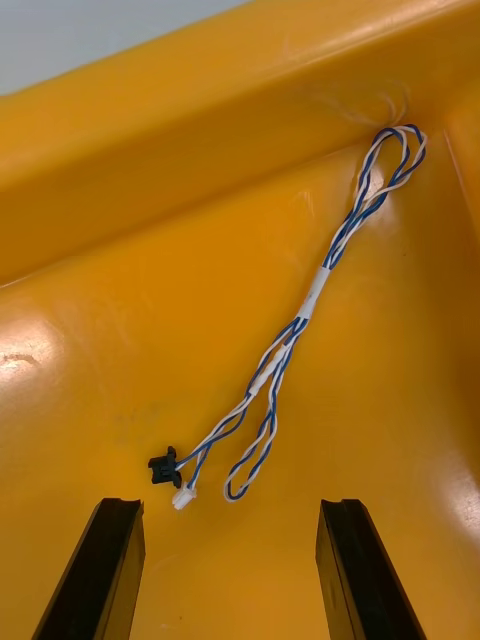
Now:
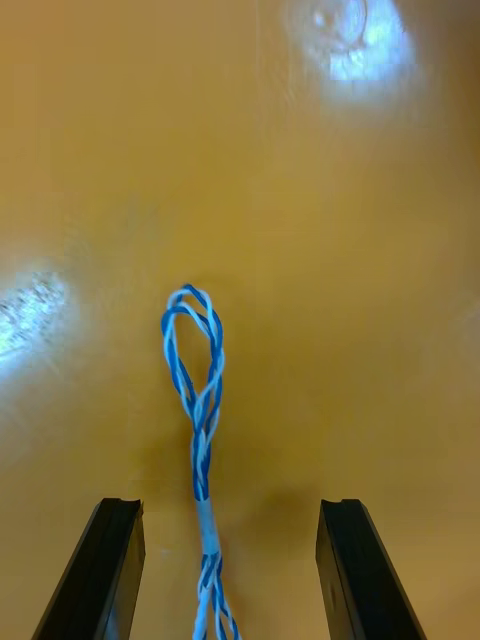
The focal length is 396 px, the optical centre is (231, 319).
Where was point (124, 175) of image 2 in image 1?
[226, 355]
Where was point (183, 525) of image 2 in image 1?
[187, 608]
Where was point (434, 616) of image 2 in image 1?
out of view
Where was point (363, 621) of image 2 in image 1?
on the gripper
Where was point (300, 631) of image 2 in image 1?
out of view
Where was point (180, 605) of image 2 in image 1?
out of view
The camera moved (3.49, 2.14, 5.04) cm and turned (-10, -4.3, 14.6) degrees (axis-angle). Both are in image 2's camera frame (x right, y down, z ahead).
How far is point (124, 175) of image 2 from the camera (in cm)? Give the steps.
Match in image 1: (226, 355)
Lens distortion: small
Corrected for the turn = (226, 355) rotated by (10, 4.3, -14.6) degrees = (256, 283)
Shift in x = 256 − 124 = 132 px
Pixels from centre = 256 − 231 = 25 px
Depth = (focal length × move right − pixels from centre × move ahead) / shift = (396 × 3.49 − 25 × 5.04) / 132 = (1382.04 − 126) / 132 = 1256.04 / 132 = 9.5 cm
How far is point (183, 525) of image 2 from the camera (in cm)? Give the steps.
Match in image 1: (187, 608)
Lens distortion: small
Corrected for the turn = (187, 608) rotated by (10, 4.3, -14.6) degrees = (278, 512)
Shift in x = 278 − 183 = 95 px
Pixels from centre = 278 − 231 = 47 px
Depth = (focal length × move right − pixels from centre × move ahead) / shift = (396 × 3.49 − 47 × 5.04) / 95 = (1382.04 − 236.88) / 95 = 1145.16 / 95 = 12.1 cm
